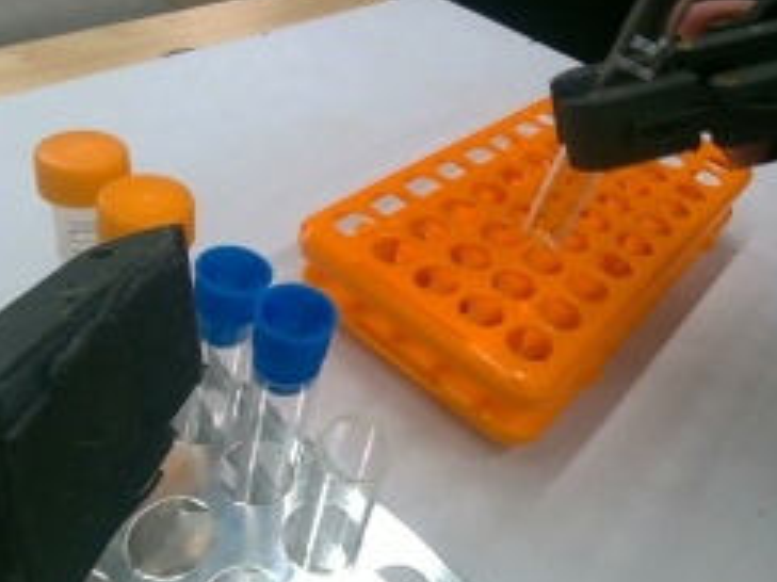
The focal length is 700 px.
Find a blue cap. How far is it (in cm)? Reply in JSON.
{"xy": [235, 273], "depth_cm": 15.1}
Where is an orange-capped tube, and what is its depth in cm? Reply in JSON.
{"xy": [145, 199], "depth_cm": 15.6}
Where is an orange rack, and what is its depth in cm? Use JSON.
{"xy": [500, 314], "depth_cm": 26.7}
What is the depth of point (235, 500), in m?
0.16
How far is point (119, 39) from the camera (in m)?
0.52
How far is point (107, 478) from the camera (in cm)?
6.9
